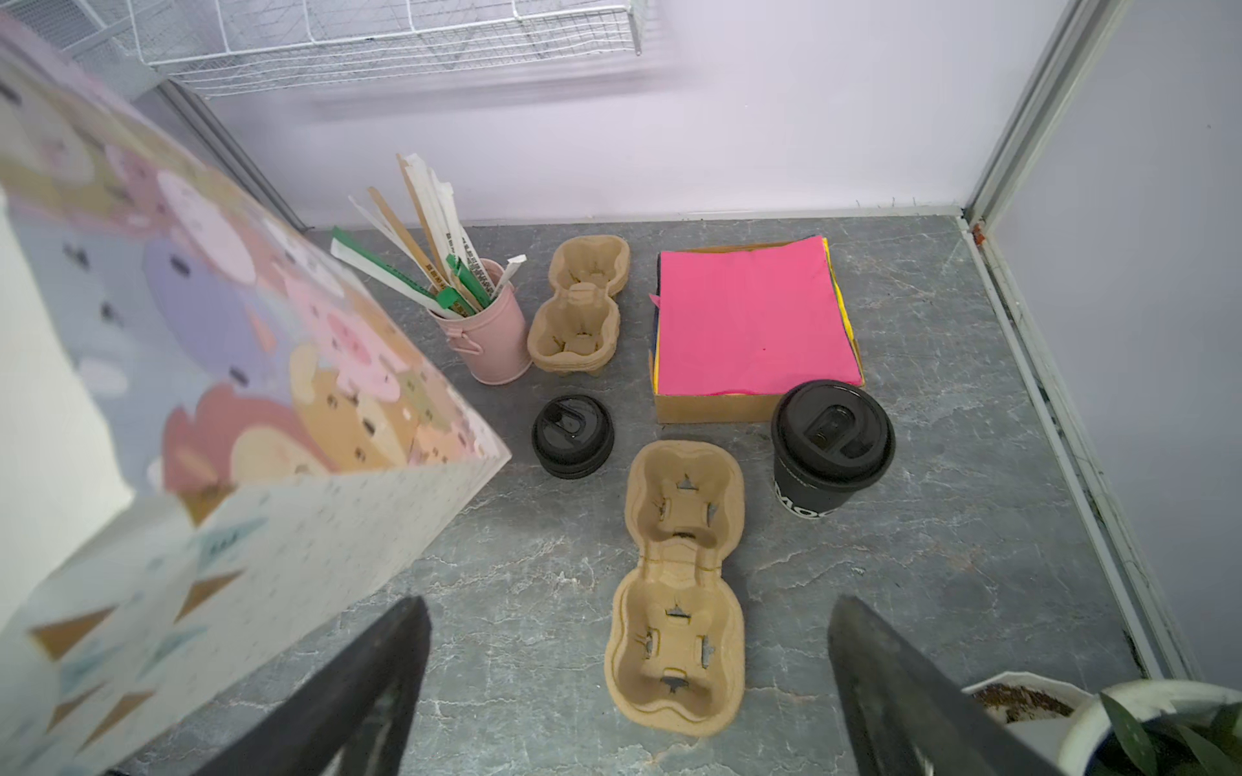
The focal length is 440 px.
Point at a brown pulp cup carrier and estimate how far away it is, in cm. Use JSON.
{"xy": [678, 592], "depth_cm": 36.9}
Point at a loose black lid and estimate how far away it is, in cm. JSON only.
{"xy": [571, 433], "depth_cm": 47.0}
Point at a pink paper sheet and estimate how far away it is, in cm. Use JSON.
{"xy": [753, 321], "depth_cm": 49.7}
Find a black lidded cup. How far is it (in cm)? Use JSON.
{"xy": [829, 443], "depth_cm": 33.1}
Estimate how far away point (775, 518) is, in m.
0.424
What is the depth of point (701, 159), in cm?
63.1
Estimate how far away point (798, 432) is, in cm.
33.1
